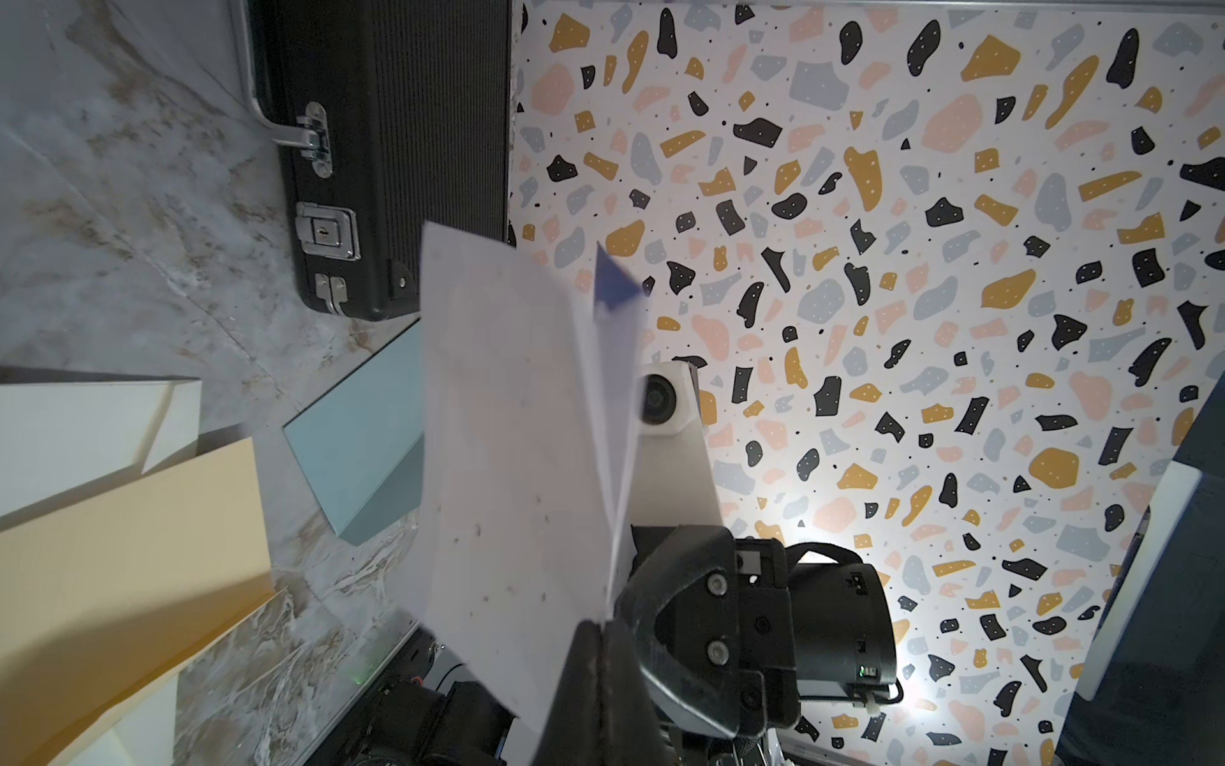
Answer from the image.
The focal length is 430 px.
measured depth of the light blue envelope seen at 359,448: 365 mm
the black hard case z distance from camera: 272 mm
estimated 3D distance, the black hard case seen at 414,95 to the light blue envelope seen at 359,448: 254 mm
